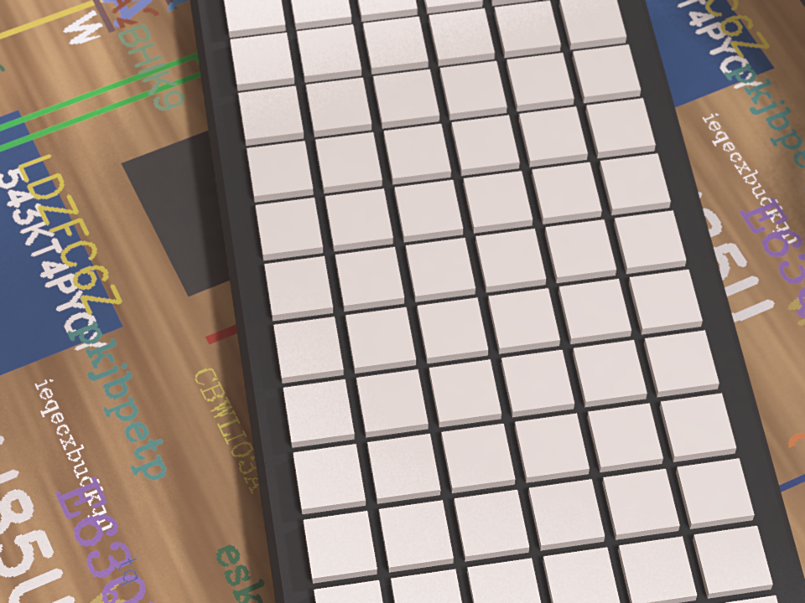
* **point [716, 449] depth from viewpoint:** 57cm
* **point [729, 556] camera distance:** 55cm
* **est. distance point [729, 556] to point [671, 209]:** 10cm
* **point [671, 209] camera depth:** 61cm
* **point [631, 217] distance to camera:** 61cm
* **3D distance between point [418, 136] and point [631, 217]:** 6cm
